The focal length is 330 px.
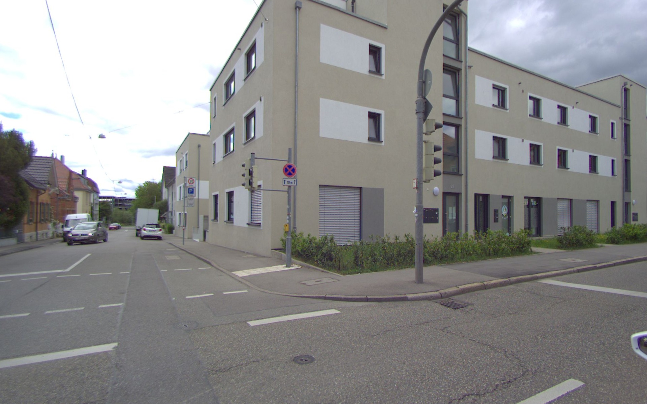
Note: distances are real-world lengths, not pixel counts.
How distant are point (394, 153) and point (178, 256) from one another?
33.2 feet

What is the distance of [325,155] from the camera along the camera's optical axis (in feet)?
43.4

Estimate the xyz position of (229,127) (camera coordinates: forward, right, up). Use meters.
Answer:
(17.97, -5.20, 3.99)

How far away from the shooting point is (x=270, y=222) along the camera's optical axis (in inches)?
476

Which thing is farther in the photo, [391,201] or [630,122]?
[630,122]

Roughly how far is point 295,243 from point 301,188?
2691mm

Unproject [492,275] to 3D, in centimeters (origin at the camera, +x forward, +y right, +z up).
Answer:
(768, 384, -159)

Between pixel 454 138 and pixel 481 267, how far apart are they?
10696 millimetres

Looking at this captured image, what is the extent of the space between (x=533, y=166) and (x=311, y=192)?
15752 millimetres

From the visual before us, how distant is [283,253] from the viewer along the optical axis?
1079 cm

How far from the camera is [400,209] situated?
1521 cm

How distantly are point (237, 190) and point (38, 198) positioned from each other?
2728 cm

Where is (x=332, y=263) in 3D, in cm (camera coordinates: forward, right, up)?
(865, 16, -147)

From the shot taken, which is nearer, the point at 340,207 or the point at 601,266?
the point at 601,266

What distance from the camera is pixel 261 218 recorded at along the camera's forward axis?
12846 millimetres

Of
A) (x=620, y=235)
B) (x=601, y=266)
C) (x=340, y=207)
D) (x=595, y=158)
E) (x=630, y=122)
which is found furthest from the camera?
(x=630, y=122)

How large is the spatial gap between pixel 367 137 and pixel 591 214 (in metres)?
21.3

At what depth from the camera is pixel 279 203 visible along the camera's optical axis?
40.2 ft

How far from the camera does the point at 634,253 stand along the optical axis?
1137 cm

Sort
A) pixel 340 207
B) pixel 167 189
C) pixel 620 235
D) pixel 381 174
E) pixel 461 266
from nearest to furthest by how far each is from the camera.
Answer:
pixel 461 266
pixel 340 207
pixel 381 174
pixel 620 235
pixel 167 189

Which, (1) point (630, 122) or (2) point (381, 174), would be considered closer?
(2) point (381, 174)

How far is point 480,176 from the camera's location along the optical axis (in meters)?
18.1

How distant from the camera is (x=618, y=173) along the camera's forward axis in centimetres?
2710
